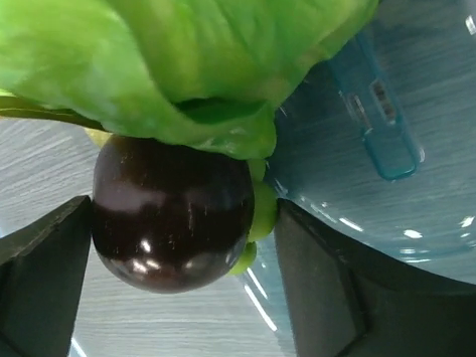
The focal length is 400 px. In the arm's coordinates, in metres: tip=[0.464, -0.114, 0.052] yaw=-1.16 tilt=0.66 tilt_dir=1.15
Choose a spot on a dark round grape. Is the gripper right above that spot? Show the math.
Dark round grape: at (169, 216)
Where the gripper would land: (183, 207)
Offset right in the picture: about 0.012 m, after correcting for the viewing angle (in raw pixels, the point is left of the landing spot)
Offset up in the picture: about 0.015 m, after correcting for the viewing angle (in raw pixels, the point is below the landing spot)
Picture right, in the arm's axes = (cos(yaw), sin(yaw)) = (cos(-1.16), sin(-1.16)) = (0.399, -0.917)
Picture up, in the arm's axes = (-sin(yaw), cos(yaw)) = (0.917, 0.399)
Move = offset right * picture right + offset up * picture up = 0.012 * (0.399, -0.917) + 0.015 * (0.917, 0.399) = (0.019, -0.005) m
Target = tip + move = (0.464, -0.114) + (0.019, -0.005) = (0.483, -0.119) m
Length of the move = sqrt(0.019^2 + (-0.005)^2) = 0.01965 m
Lined up (within 0.02 m)? 0.01965 < 0.02, so yes
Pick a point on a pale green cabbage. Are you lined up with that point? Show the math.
Pale green cabbage: at (169, 10)
Where the gripper would land: (183, 207)
Offset right in the picture: about 0.028 m, after correcting for the viewing angle (in raw pixels, the point is left of the landing spot)
Offset up in the picture: about 0.073 m
Picture right, in the arm's axes = (cos(yaw), sin(yaw)) = (cos(-1.16), sin(-1.16)) = (0.399, -0.917)
Picture up, in the arm's axes = (-sin(yaw), cos(yaw)) = (0.917, 0.399)
Move = offset right * picture right + offset up * picture up = 0.028 * (0.399, -0.917) + 0.073 * (0.917, 0.399) = (0.078, 0.003) m
Target = tip + move = (0.464, -0.114) + (0.078, 0.003) = (0.542, -0.111) m
Length of the move = sqrt(0.078^2 + 0.003^2) = 0.078 m
Lined up (within 0.02 m)? 0.078 >= 0.02, so no
